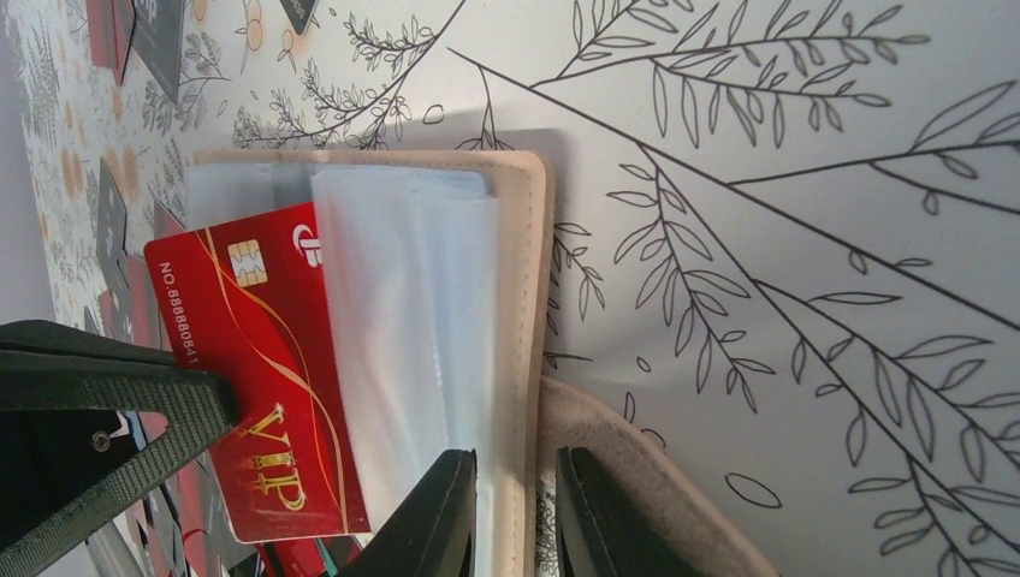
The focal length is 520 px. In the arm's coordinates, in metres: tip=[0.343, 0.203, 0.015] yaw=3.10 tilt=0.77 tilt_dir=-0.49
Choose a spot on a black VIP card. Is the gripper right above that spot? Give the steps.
Black VIP card: at (160, 35)
Spot straight below the gripper: (537, 468)
Gap right in the image ≈ -0.202 m
Gap up in the image ≈ 0.127 m
Image right, in the arm's axes = (cos(yaw), sin(yaw)) = (cos(3.10), sin(3.10)) = (-0.999, 0.042)
Image up, in the arm's axes = (-sin(yaw), cos(yaw)) = (-0.042, -0.999)
Move = gap right · image right + gap up · image up = -0.202 · (-0.999, 0.042) + 0.127 · (-0.042, -0.999) = (0.196, -0.135) m
Goal = tip + move = (0.343, 0.203) + (0.196, -0.135) = (0.539, 0.068) m
Length of the move = √(0.196² + (-0.135)²) = 0.238 m
Lined up (within 0.02 m)? 0.238 ≥ 0.02, so no
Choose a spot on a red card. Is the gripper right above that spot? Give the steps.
Red card: at (235, 271)
Spot straight below the gripper: (537, 468)
Gap right in the image ≈ -0.079 m
Gap up in the image ≈ 0.036 m
Image right, in the arm's axes = (cos(yaw), sin(yaw)) = (cos(3.10), sin(3.10)) = (-0.999, 0.042)
Image up, in the arm's axes = (-sin(yaw), cos(yaw)) = (-0.042, -0.999)
Move = gap right · image right + gap up · image up = -0.079 · (-0.999, 0.042) + 0.036 · (-0.042, -0.999) = (0.077, -0.039) m
Goal = tip + move = (0.343, 0.203) + (0.077, -0.039) = (0.420, 0.164) m
Length of the move = √(0.077² + (-0.039)²) = 0.086 m
Lined up (within 0.02 m)? 0.086 ≥ 0.02, so no
